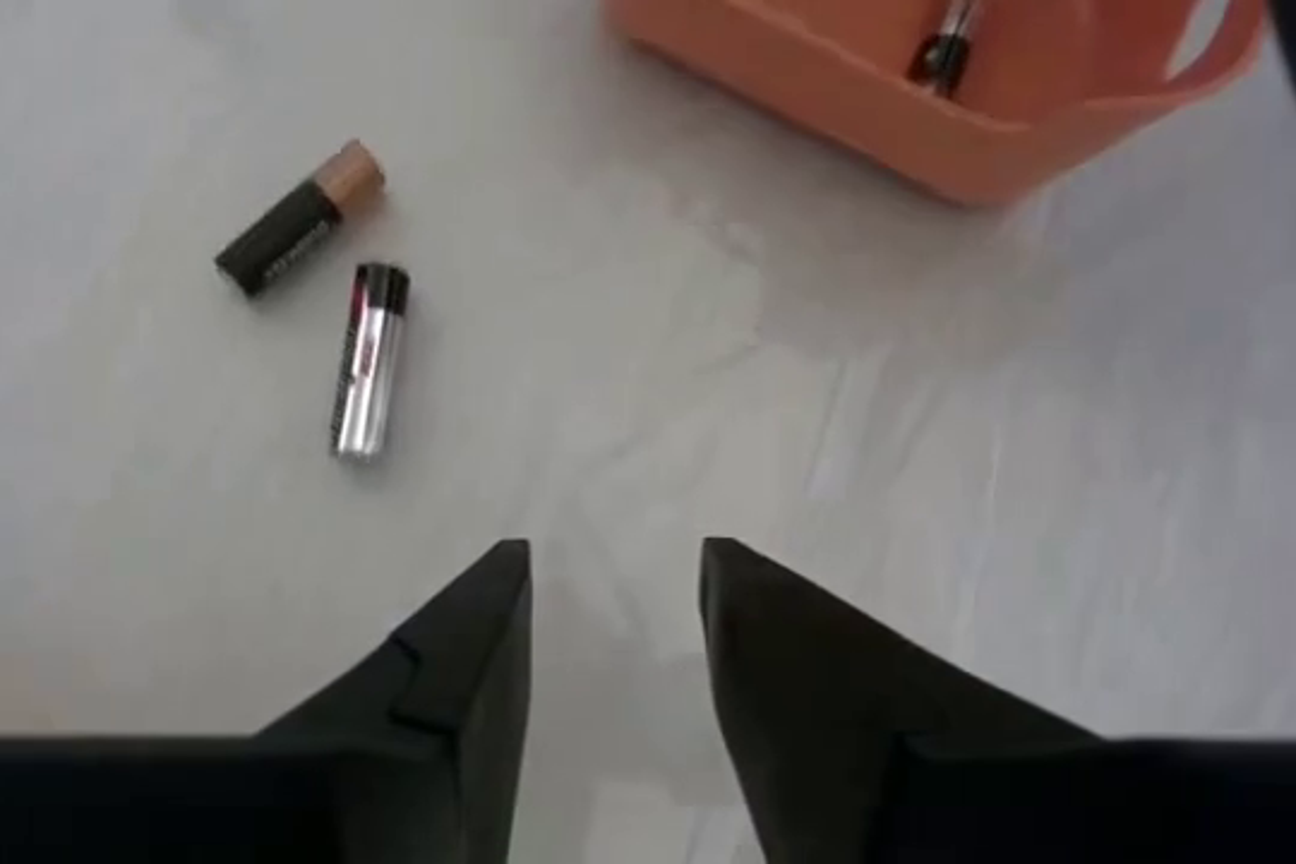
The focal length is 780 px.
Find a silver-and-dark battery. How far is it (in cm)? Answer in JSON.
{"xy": [380, 289], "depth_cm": 18.9}
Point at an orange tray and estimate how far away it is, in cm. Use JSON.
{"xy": [1042, 130], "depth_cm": 16.9}
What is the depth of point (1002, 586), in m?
0.186
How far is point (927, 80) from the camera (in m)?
0.208
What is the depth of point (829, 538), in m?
0.188
